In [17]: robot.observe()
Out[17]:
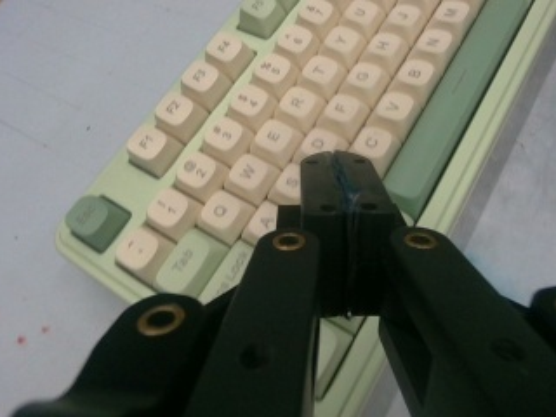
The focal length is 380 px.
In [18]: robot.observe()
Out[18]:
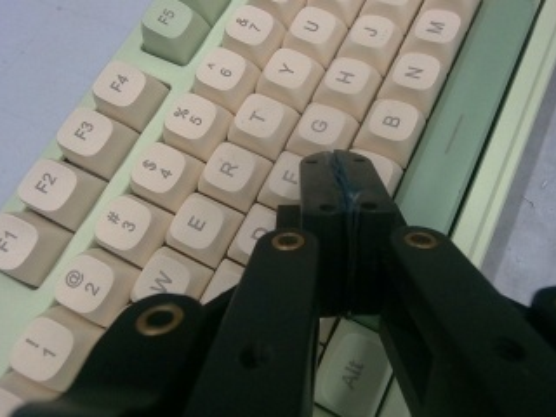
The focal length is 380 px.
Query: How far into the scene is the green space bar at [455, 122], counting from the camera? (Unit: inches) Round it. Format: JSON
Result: {"value_in": 4}
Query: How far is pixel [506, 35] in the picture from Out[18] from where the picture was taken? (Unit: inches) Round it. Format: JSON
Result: {"value_in": 4}
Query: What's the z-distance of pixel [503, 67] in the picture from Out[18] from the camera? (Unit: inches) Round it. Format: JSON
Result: {"value_in": 4}
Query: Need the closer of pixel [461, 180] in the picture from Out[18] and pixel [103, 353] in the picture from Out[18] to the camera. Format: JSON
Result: {"value": "pixel [103, 353] in the picture from Out[18]"}
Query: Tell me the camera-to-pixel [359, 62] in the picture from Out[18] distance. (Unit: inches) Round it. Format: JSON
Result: {"value_in": 5}
